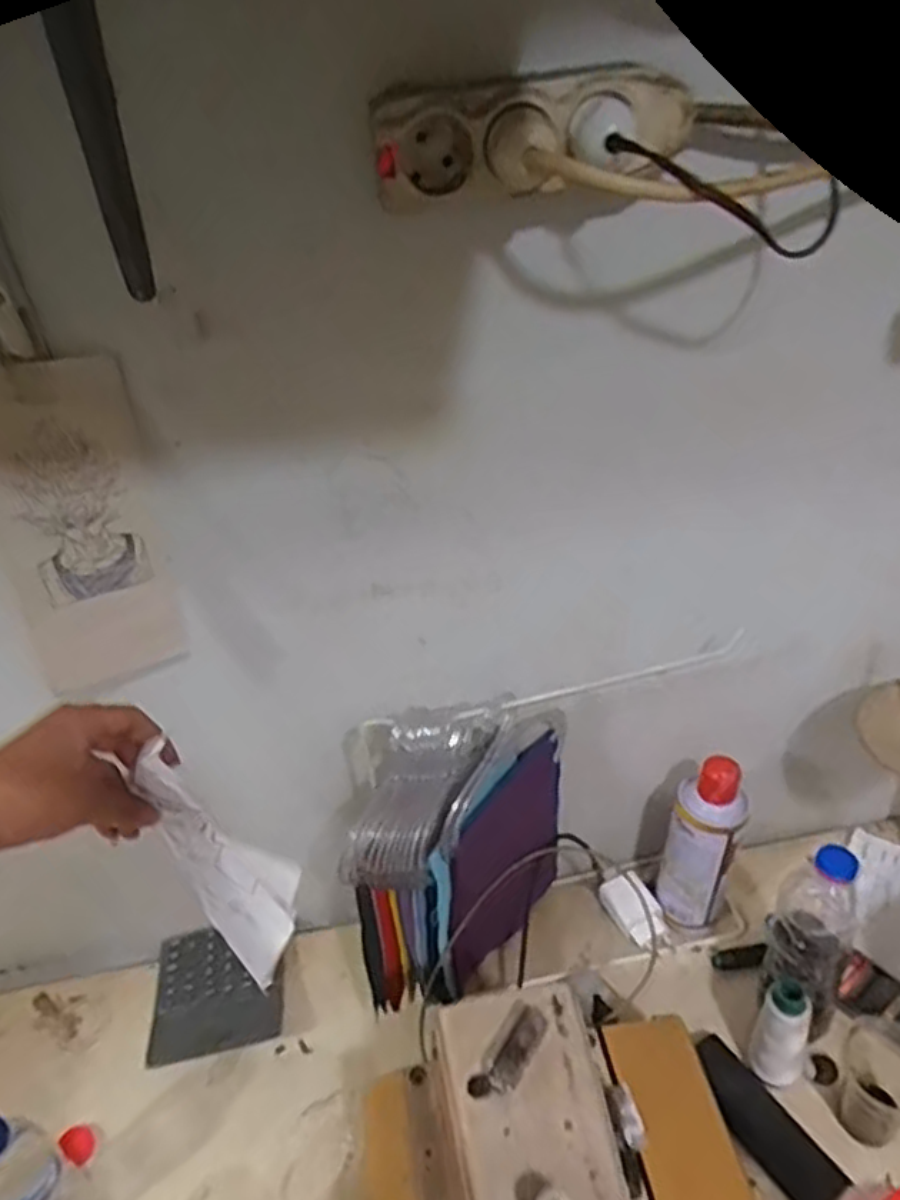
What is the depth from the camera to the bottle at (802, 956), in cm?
72.7
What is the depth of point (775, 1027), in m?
0.69
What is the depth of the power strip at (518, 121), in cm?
44.5
